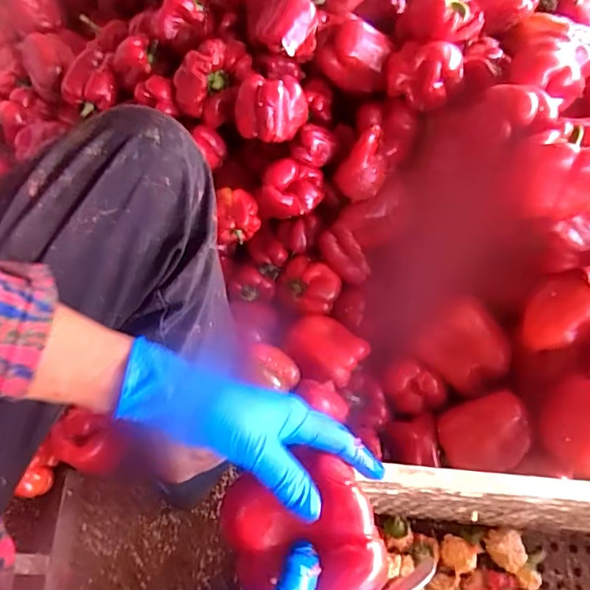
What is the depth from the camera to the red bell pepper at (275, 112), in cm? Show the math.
Edges: (234, 107), (308, 107)
Real size across the line of sight ≈ 9.6 cm
Apparent size = 308 − 234 = 74 px
Focal length ≈ 540 px
Depth = focal length × real size / apparent size = 540 × 9.6 / 74 = 70.1 cm
